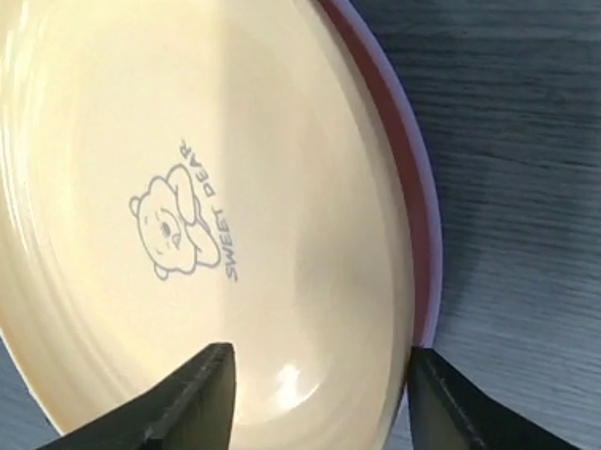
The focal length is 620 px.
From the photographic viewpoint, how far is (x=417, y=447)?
0.128 metres

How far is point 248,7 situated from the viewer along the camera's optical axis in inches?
6.30

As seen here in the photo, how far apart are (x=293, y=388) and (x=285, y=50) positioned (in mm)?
98

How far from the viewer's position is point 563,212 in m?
0.162

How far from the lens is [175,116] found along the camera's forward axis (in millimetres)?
191

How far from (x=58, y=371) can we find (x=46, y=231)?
53mm

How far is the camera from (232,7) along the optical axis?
0.163 meters

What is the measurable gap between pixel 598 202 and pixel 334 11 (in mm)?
82

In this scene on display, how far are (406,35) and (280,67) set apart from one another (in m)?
0.035

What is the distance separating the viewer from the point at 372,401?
0.157 meters

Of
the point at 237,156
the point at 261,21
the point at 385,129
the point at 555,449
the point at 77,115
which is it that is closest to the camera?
the point at 555,449

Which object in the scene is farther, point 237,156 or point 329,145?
point 237,156

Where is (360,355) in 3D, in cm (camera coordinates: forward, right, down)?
(16.7, 1.6, 3.6)

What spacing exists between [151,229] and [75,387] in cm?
7.3

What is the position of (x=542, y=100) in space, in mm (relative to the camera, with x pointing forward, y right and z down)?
(157, 61, -31)

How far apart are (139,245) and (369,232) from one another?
0.303ft

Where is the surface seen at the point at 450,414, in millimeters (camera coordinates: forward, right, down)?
(95, 24, 30)

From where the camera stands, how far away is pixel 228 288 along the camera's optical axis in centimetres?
20.0

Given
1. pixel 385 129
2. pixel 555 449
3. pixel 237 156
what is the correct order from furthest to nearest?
pixel 237 156
pixel 385 129
pixel 555 449

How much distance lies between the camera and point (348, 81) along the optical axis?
130mm

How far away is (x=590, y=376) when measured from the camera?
0.170m

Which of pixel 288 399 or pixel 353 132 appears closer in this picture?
pixel 353 132

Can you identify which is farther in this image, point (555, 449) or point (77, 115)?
point (77, 115)
